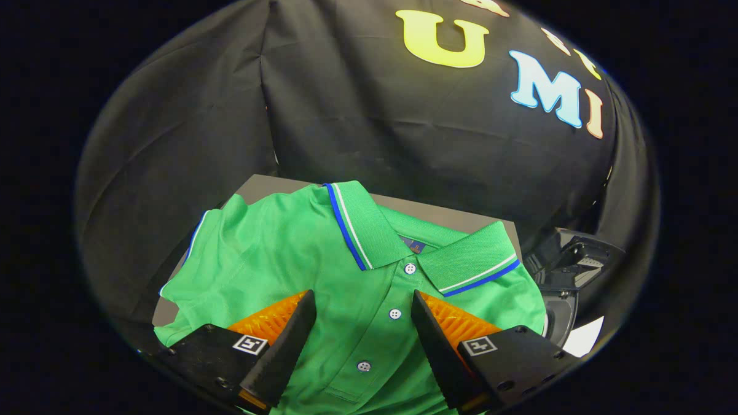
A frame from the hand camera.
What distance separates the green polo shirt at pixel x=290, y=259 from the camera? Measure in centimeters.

14.8 cm.

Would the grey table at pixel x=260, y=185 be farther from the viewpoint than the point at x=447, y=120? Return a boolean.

False

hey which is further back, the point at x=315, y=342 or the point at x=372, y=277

The point at x=372, y=277.

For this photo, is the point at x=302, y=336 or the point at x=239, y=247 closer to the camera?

The point at x=302, y=336.

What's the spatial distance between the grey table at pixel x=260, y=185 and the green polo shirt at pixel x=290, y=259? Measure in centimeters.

17.9 cm.

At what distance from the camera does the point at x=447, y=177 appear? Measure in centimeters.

72.0 cm.

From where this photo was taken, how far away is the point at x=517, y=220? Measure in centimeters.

77.5 cm.

